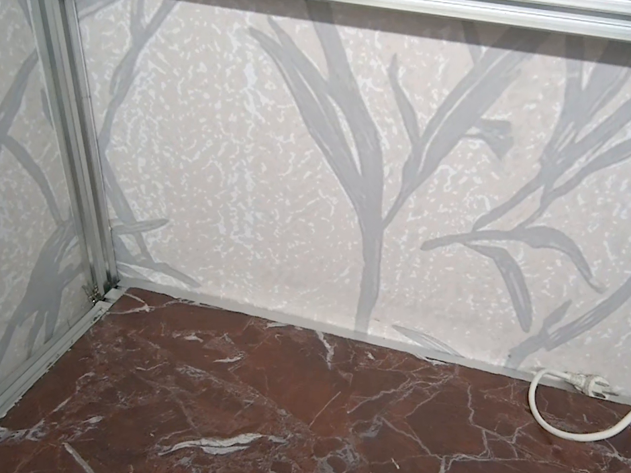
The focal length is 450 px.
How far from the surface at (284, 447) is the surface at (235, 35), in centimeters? 41.6
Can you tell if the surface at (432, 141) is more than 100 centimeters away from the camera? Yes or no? No
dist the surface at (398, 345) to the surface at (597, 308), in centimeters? 24.5
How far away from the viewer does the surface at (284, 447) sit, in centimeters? 45.5
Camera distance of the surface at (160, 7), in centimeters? 51.2
